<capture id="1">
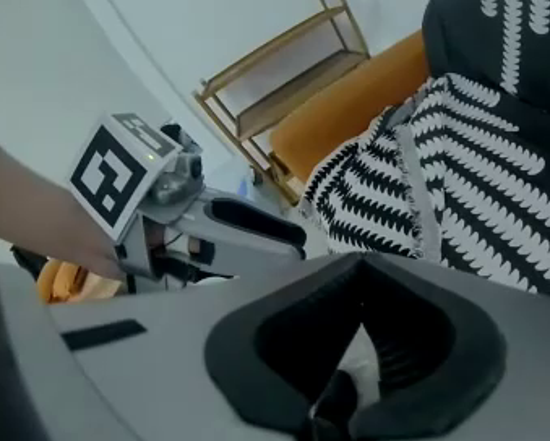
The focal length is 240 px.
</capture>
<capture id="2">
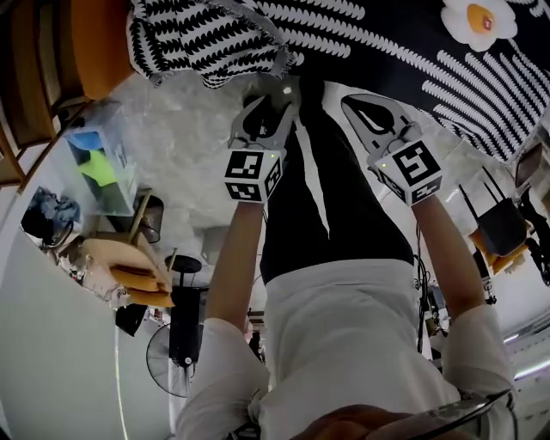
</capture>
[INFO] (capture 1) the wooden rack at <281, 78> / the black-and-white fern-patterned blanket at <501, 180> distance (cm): 103.9
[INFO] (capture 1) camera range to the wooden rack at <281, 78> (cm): 105.0
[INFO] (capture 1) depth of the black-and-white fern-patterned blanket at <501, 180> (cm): 29.4
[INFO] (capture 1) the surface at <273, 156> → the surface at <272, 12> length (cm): 70.4
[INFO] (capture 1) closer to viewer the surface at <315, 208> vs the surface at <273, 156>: surface at <315, 208>
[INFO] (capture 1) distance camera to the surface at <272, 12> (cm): 86.0
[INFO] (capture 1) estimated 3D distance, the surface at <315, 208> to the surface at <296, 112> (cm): 24.9
